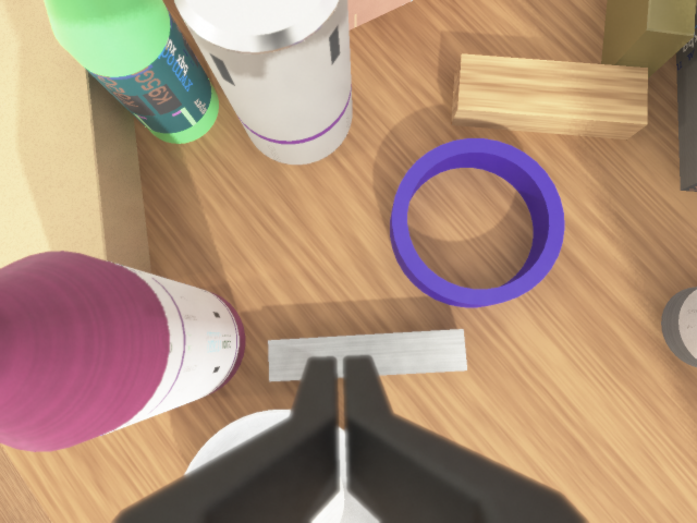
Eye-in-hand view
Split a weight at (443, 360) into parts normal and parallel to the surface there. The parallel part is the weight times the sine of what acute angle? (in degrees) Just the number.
0

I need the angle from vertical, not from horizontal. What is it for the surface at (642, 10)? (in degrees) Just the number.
0

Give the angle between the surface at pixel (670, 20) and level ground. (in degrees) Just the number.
0

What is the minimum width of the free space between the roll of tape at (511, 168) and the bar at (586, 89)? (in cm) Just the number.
1.8

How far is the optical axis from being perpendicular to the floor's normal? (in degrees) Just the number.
81

